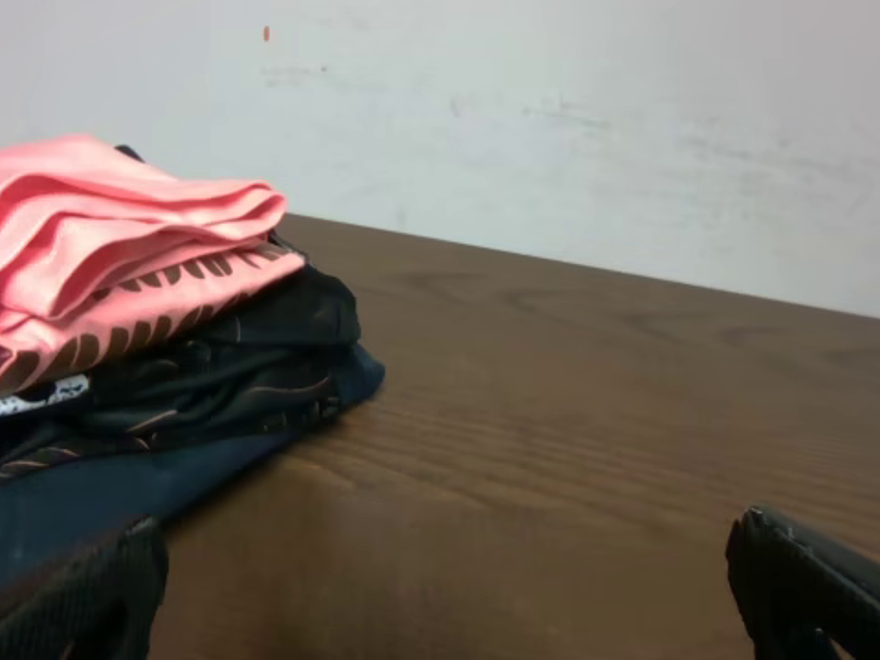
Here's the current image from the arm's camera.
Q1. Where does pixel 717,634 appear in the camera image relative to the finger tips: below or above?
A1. Pixel 717,634 appears below the finger tips in the camera image.

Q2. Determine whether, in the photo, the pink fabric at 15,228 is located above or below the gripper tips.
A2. In the photo, the pink fabric at 15,228 is above the gripper tips.

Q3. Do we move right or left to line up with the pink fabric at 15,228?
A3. Left, I think.

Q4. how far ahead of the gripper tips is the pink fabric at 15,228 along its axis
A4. Looks like 12.4 centimeters.

